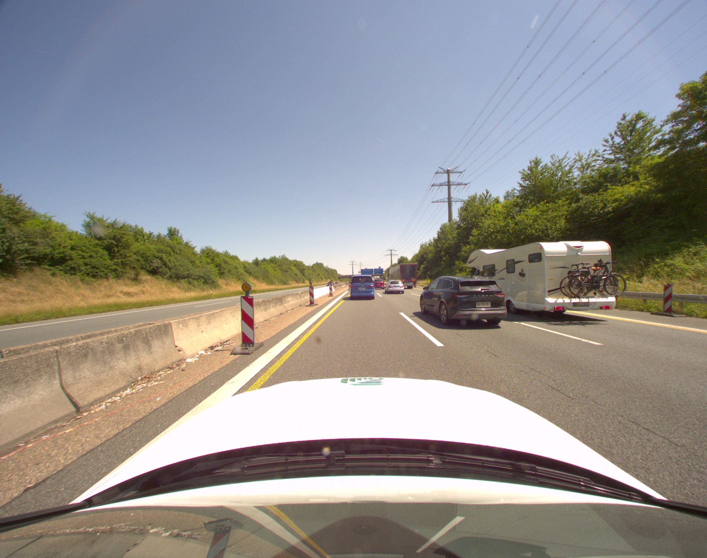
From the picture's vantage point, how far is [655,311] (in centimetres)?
1106

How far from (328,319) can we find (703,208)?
23.3 m

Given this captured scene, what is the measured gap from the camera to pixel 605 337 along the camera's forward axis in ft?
21.4

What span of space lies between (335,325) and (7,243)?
96.1 feet

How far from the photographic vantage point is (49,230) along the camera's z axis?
25.3 meters

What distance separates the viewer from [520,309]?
1063cm

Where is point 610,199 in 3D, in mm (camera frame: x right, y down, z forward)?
(19526, -5943, 20469)

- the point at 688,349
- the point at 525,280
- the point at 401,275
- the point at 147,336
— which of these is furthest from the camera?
the point at 401,275

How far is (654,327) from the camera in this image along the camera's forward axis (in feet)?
25.0

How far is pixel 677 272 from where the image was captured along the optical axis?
44.7 ft

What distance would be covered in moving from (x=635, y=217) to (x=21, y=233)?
48321mm

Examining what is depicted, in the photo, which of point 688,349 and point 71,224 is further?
point 71,224

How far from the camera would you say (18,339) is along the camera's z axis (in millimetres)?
9724

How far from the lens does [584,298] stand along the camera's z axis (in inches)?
336

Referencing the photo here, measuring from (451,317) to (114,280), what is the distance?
37.2 m

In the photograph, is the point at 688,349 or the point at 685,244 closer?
the point at 688,349

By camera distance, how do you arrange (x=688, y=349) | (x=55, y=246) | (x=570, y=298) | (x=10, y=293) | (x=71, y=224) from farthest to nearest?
(x=71, y=224)
(x=55, y=246)
(x=10, y=293)
(x=570, y=298)
(x=688, y=349)

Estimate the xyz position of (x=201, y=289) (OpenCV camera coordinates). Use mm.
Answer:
(-23929, 1790, 40238)

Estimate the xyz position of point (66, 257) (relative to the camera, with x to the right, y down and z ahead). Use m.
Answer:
(-28.11, -1.92, 25.46)

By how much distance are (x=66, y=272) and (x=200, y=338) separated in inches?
1230

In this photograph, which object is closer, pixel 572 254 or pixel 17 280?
pixel 572 254

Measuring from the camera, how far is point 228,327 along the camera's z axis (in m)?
7.48

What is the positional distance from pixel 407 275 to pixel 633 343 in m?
34.5
